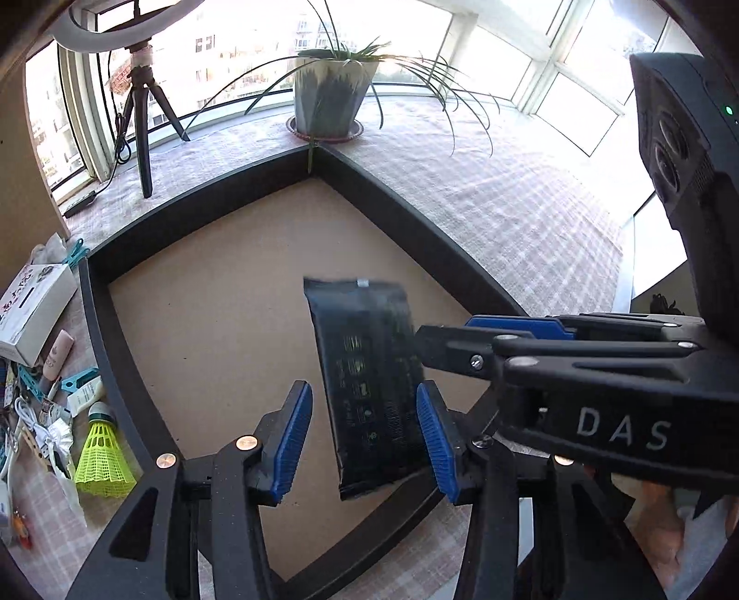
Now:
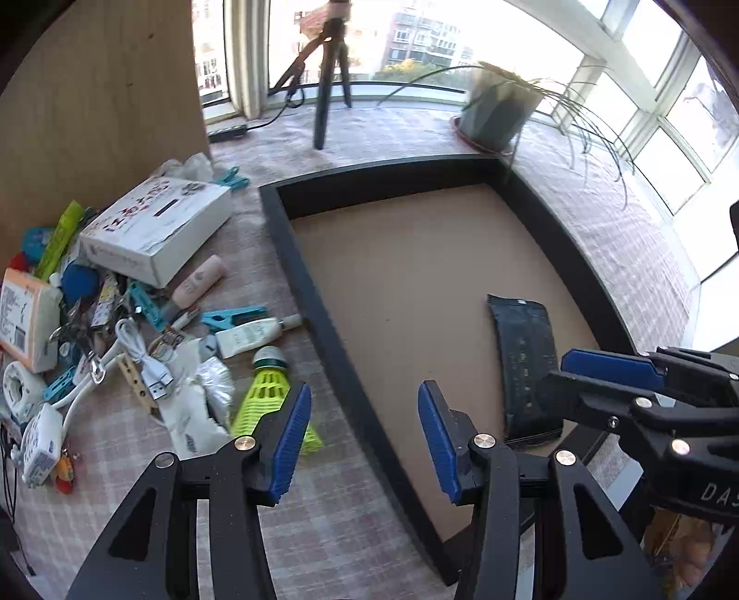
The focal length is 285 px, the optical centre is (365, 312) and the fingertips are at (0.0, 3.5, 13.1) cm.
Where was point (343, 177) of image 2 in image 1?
[155, 220]
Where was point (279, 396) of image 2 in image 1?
[102, 445]
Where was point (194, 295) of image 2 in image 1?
[55, 367]
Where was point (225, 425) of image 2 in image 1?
[69, 472]
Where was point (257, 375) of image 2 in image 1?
[91, 428]
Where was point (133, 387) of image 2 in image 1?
[34, 451]
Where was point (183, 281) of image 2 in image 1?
[47, 357]
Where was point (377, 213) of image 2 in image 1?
[195, 243]
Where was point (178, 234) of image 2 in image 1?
[31, 320]
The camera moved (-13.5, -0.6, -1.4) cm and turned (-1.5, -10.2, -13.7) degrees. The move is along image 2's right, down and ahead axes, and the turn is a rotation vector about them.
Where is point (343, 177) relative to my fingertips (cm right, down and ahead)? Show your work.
Same point in image 1: (155, 220)
Lens distortion: too large to triangulate
Depth by eye ≈ 25.6 cm
Right of the camera ≈ -2.1 cm
Down from the camera ≈ -13.3 cm
From the fingertips = (right, down, depth) - fingertips = (-2.1, -13.3, 25.6) - (0.0, 3.5, 13.1) = (-2.1, -16.8, 12.5) cm
Would closing now pinch that exact spot? no
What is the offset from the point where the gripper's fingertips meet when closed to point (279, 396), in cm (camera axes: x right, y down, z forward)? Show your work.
Same point in image 1: (102, 445)
Lens distortion: too large to triangulate
Depth by eye ≈ 17.5 cm
Right of the camera ≈ -5.6 cm
Down from the camera ≈ 5.5 cm
From the fingertips = (right, down, depth) - fingertips = (-5.6, 5.5, 17.5) - (0.0, 3.5, 13.1) = (-5.6, 2.0, 4.4) cm
Would closing now pinch that exact spot? no
